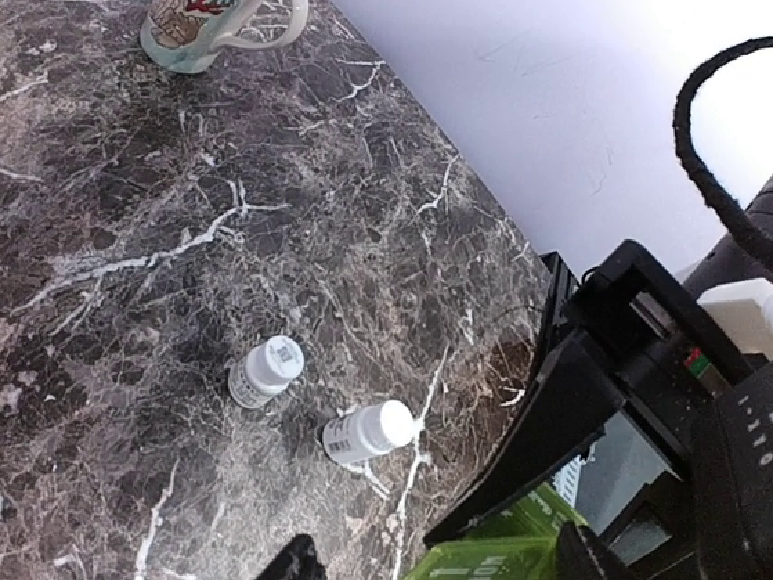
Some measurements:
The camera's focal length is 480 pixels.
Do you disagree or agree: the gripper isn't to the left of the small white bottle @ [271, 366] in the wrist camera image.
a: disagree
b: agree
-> b
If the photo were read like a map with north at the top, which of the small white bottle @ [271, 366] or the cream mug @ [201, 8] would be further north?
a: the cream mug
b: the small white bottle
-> a
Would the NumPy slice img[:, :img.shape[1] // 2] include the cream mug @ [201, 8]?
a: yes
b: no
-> a
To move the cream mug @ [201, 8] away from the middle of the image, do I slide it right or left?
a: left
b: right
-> a
